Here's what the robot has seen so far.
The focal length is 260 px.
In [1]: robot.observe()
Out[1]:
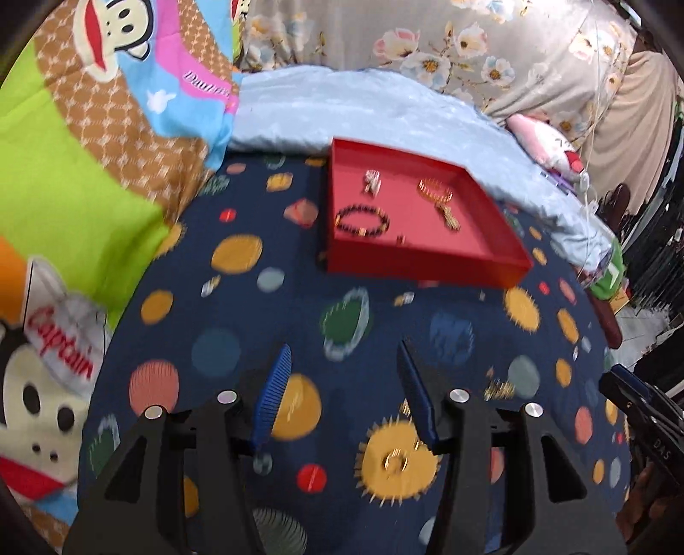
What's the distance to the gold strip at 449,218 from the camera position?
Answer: About 35.0 cm from the camera.
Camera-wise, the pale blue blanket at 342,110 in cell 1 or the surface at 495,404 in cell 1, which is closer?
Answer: Going with the surface at 495,404 in cell 1.
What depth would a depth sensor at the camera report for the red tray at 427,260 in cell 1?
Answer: It's about 24.0 cm away.
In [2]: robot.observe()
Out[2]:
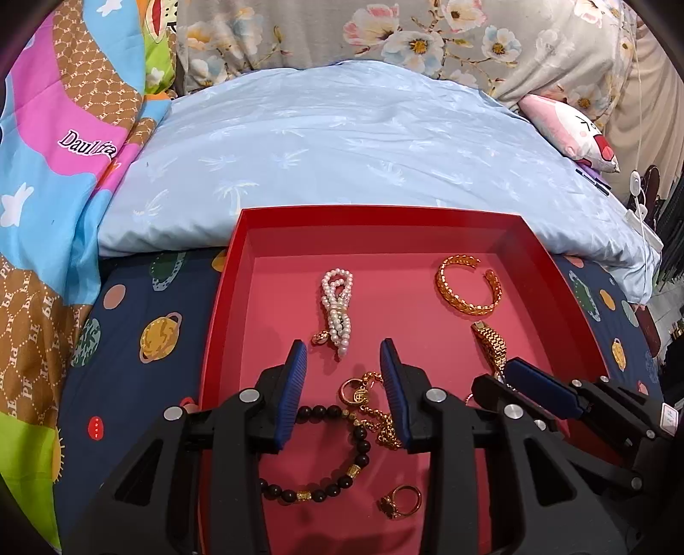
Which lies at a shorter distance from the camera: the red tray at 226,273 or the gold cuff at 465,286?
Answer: The closer one is the red tray.
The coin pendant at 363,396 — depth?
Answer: The coin pendant at 363,396 sits about 14.2 cm away.
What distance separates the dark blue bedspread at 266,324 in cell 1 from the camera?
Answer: It's roughly 20.5 cm from the lens.
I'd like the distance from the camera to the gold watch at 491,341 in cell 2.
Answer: Its depth is about 16.1 cm.
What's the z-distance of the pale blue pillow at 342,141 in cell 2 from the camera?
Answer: It's about 29.2 cm away.
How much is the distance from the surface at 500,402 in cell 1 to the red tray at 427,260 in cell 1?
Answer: It's about 15.7 cm.
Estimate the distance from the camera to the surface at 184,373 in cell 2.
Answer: It's roughly 14.3 cm from the lens.
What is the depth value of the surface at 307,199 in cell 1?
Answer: The depth is 32.5 cm.
